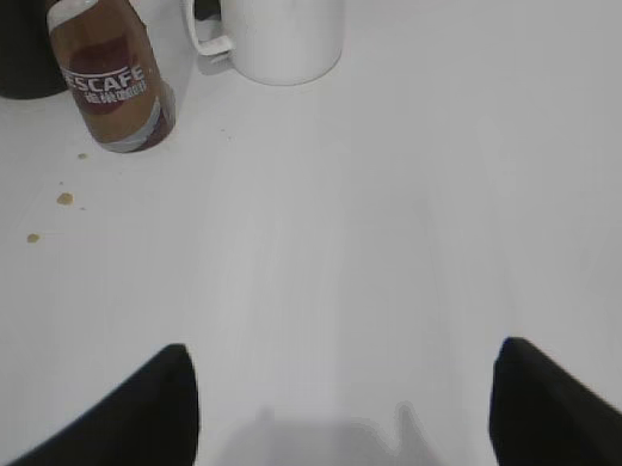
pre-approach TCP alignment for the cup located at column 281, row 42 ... left 2 inches / up 2 inches
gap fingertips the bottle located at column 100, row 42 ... 11 inches
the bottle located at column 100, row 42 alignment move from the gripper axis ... left 5 inches / up 2 inches
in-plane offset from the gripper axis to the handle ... left 3 inches / up 2 inches
